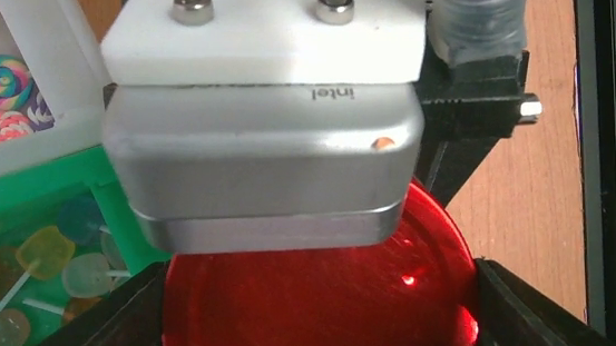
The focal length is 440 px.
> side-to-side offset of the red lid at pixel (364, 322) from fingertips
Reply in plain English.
Roughly 0.8 cm to the right for the red lid.
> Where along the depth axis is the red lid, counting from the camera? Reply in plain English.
About 8.5 cm from the camera.
